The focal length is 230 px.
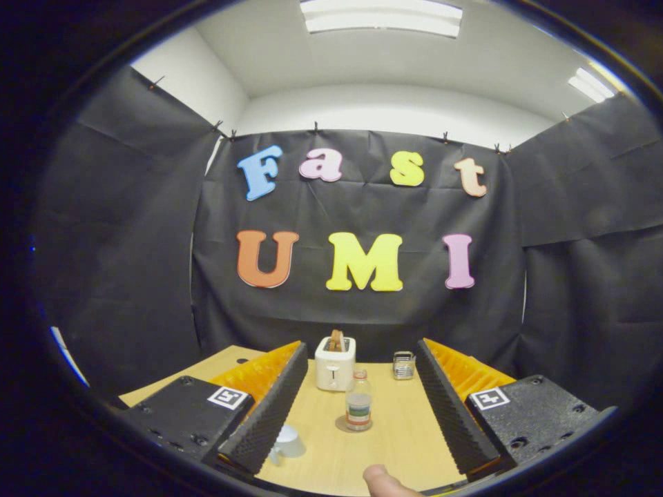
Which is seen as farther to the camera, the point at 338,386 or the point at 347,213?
the point at 347,213

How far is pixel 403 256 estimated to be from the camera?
98.9 centimetres

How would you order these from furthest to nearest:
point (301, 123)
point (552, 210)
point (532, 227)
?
1. point (301, 123)
2. point (532, 227)
3. point (552, 210)

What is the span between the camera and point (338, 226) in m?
1.061

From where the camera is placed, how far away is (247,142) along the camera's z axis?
1.250m

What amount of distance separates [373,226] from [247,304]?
2.429 ft

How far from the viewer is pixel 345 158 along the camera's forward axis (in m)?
1.150

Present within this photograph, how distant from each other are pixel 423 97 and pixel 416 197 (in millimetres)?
1119

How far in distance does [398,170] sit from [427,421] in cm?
125.6

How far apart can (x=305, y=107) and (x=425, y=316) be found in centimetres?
172.7

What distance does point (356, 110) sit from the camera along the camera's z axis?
1.291 meters

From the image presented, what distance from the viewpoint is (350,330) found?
93.0 centimetres

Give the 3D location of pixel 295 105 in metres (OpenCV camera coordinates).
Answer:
(-0.320, -1.230, 1.373)

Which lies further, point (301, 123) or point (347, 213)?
point (301, 123)

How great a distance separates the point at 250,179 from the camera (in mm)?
1175

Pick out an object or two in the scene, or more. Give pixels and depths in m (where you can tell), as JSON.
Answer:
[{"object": "bottle", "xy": [358, 403], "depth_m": 0.375}, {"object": "table", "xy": [398, 427]}]

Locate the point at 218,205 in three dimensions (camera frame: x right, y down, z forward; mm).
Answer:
(-633, -275, 1130)

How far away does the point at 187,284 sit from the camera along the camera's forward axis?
1006 mm
